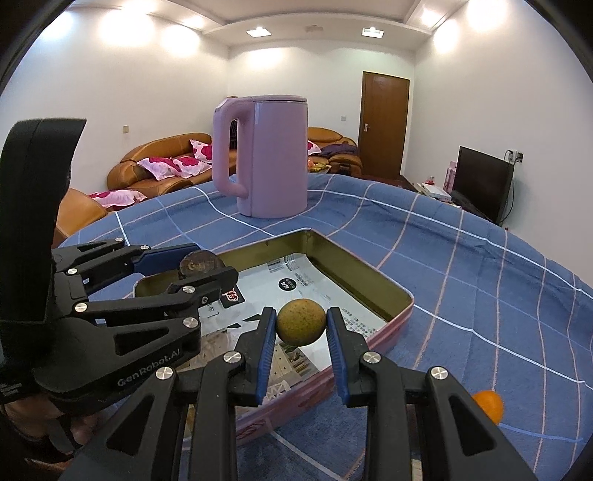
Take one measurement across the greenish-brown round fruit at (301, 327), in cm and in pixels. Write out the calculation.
Physical span ≈ 2.5 cm
Opposite edges: (301, 299), (301, 346)
Span in the image = 346 - 299 = 47 px
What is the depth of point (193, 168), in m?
2.193
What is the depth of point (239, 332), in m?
0.187
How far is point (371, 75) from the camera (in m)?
3.027
